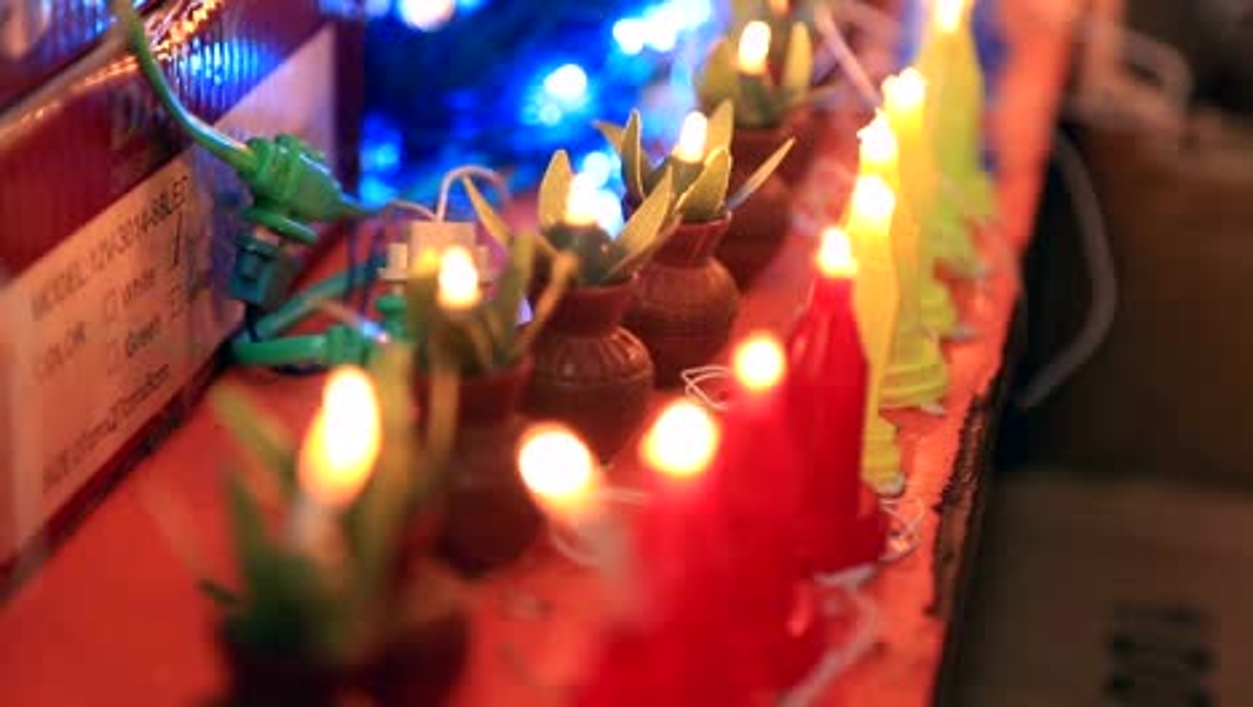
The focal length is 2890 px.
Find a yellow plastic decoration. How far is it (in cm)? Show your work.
Pixel: (876, 320)
Opposite edges: (871, 175), (882, 491)
Span in pixels = sqrt((882 - 871)^2 + (491 - 175)^2) = 316 px
True span: about 8.4 cm
Depth = focal length * true span / span in pixels = 2890 * 8.4 / 316 = 76.8 cm
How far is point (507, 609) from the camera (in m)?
0.705
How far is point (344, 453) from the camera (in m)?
0.600
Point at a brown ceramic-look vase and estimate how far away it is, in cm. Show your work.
Pixel: (485, 475)
Opposite edges: (480, 574), (491, 373)
Span in pixels = sqrt((491 - 480)^2 + (574 - 373)^2) = 201 px
True span: about 4.8 cm
Depth = focal length * true span / span in pixels = 2890 * 4.8 / 201 = 69.0 cm
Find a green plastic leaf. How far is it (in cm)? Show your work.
Pixel: (512, 295)
Opposite edges: (502, 357), (523, 237)
Span in pixels = sqrt((523 - 502)^2 + (357 - 237)^2) = 122 px
True span: about 2.9 cm
Depth = focal length * true span / span in pixels = 2890 * 2.9 / 122 = 68.7 cm
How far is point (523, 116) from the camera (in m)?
0.941
